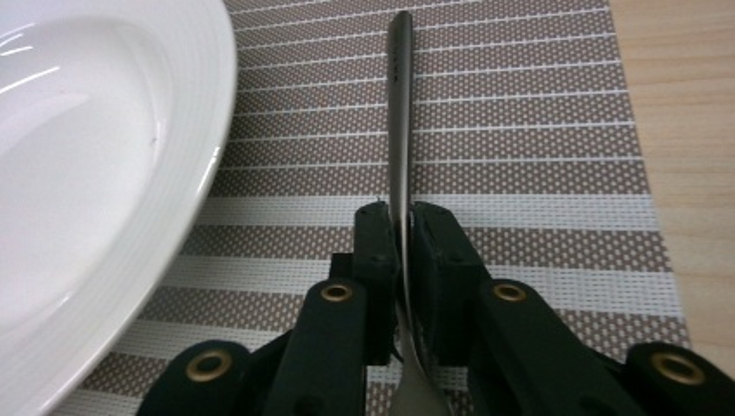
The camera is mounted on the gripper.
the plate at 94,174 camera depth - 14.8 cm
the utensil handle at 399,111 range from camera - 12.4 cm
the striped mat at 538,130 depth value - 12.2 cm
